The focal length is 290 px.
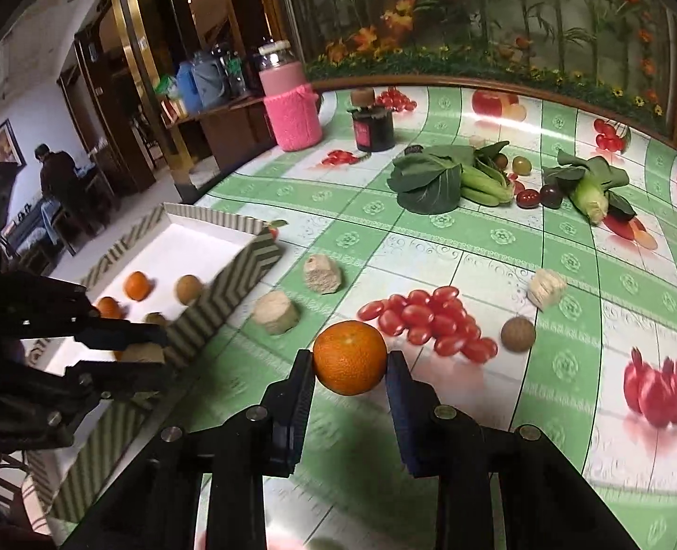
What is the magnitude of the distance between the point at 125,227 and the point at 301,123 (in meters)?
2.884

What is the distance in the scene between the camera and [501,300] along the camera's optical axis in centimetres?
18.0

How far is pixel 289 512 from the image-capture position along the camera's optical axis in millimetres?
113

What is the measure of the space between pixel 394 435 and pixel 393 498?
36 millimetres

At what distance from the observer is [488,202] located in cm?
25.1

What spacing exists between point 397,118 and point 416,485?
1.691 feet

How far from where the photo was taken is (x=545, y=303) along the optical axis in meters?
0.158

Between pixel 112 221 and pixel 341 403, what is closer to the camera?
pixel 341 403

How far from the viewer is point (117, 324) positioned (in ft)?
0.419

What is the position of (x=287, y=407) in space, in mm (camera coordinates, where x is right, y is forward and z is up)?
(-16, 83, -41)

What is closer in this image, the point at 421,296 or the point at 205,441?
the point at 205,441

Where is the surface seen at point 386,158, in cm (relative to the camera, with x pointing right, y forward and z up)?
(6.3, 36.5, 15.8)

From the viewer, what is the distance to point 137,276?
9.82 inches

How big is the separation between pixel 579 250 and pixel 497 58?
1.070 metres

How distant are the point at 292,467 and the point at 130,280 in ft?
0.903

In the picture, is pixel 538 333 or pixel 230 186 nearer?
pixel 538 333

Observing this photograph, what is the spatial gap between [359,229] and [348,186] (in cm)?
8.6

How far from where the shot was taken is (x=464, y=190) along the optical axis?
0.852 feet

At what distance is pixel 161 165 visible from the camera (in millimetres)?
3564

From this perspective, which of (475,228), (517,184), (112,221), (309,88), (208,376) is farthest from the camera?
(112,221)

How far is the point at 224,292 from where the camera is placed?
208 millimetres

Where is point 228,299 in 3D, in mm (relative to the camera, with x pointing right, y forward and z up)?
(-86, 214, -18)

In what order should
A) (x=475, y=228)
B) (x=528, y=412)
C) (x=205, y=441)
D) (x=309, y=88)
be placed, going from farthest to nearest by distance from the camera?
(x=309, y=88), (x=475, y=228), (x=528, y=412), (x=205, y=441)
